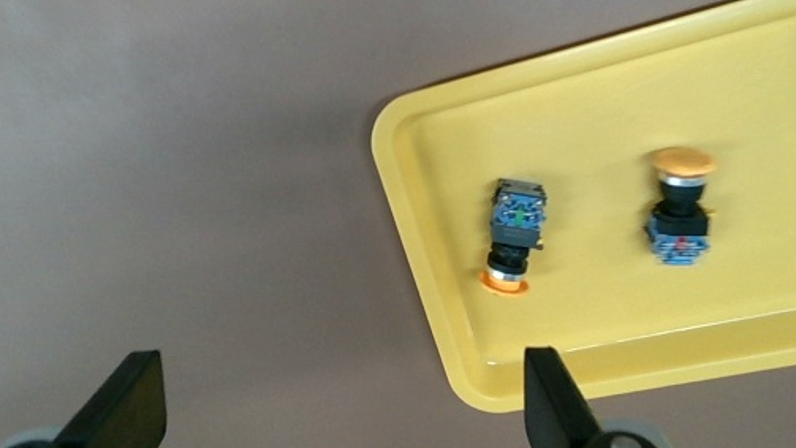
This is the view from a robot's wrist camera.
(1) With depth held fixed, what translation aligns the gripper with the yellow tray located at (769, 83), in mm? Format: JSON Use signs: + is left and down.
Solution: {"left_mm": -269, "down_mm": -67}
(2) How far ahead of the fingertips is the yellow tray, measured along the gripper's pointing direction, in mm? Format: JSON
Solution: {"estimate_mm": 247}
